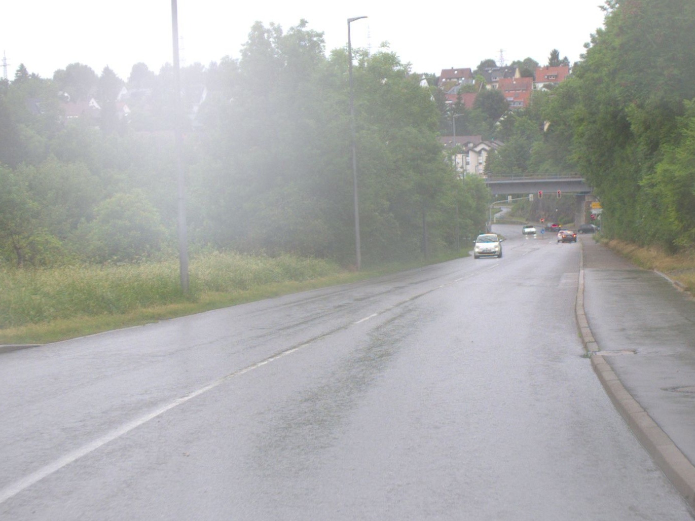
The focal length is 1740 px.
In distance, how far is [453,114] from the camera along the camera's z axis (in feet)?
260

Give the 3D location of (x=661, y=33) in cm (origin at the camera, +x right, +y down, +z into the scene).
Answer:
(1051, -754, 5825)

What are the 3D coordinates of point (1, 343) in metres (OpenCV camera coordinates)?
(-4.42, 1.06, 22.13)

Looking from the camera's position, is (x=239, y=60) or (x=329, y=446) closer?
(x=329, y=446)

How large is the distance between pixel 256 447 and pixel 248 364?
788cm

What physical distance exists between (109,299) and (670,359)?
14933mm

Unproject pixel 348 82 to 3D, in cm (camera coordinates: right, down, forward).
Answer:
(4, -697, 6841)

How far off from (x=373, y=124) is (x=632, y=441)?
5788 cm

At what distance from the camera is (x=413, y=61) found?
7933cm

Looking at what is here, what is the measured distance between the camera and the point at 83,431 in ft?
43.8

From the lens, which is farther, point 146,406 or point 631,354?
point 631,354

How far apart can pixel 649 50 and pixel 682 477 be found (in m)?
50.6

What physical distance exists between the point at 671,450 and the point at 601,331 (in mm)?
12794

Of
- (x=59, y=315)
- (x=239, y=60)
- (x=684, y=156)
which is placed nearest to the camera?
(x=59, y=315)

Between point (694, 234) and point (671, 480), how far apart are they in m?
48.4

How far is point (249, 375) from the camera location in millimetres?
18567

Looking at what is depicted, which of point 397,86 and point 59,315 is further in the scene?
point 397,86

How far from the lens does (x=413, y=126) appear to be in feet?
256

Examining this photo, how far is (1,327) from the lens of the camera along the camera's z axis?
25.9 meters

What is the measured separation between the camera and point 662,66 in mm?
58443

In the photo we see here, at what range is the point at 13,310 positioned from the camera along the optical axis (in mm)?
27122

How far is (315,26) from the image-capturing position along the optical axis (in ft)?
223

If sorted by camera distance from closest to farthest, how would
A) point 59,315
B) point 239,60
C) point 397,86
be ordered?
point 59,315 < point 239,60 < point 397,86
